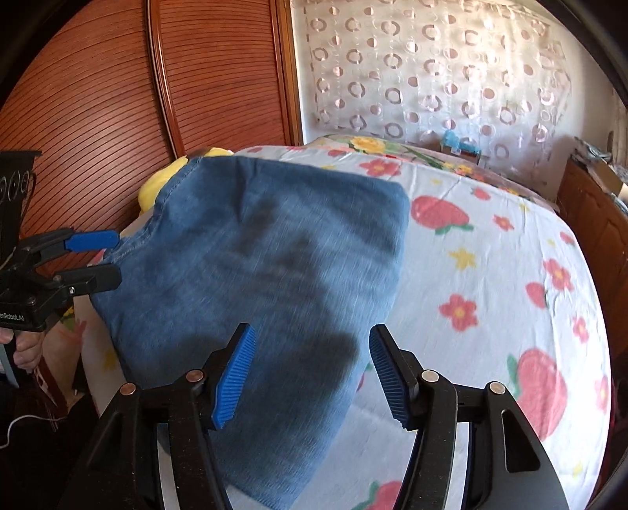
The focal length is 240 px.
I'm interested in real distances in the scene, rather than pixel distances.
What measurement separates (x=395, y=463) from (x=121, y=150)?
951 millimetres

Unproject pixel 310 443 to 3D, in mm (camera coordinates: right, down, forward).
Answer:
(-1, 82, 91)

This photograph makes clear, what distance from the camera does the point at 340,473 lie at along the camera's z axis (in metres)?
0.10

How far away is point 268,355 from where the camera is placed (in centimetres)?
12.6

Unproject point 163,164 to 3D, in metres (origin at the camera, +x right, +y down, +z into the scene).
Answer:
(-0.547, -0.381, 0.720)

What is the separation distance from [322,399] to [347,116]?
2186mm

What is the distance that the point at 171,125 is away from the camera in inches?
25.55

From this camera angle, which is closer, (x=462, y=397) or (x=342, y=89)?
(x=462, y=397)

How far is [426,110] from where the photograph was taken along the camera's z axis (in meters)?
1.43

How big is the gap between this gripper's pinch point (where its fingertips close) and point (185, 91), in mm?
963

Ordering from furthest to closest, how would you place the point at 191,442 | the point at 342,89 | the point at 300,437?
the point at 342,89 > the point at 300,437 > the point at 191,442

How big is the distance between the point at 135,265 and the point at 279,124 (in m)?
1.22

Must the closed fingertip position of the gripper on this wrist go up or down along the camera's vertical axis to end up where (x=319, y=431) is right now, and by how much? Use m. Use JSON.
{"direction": "down", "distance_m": 0.041}

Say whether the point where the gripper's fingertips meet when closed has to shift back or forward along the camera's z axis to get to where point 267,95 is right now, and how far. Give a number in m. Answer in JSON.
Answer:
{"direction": "forward", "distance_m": 0.847}

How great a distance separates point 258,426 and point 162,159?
932 millimetres

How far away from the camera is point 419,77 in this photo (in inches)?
49.61

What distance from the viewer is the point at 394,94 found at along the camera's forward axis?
4.799 feet

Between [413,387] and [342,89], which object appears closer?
[413,387]

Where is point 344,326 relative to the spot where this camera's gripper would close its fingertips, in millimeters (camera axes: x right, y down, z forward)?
(17, -4, 2)

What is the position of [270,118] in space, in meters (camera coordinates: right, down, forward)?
(-0.211, -0.760, 1.062)

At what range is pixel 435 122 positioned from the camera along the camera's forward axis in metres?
1.45

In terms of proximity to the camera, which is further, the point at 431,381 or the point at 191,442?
the point at 431,381

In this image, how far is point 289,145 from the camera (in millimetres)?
1266

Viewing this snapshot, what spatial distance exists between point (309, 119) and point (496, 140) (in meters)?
1.65

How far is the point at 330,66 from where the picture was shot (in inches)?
58.77

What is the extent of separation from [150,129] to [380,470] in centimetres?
98.9

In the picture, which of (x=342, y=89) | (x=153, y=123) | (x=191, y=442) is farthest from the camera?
(x=342, y=89)
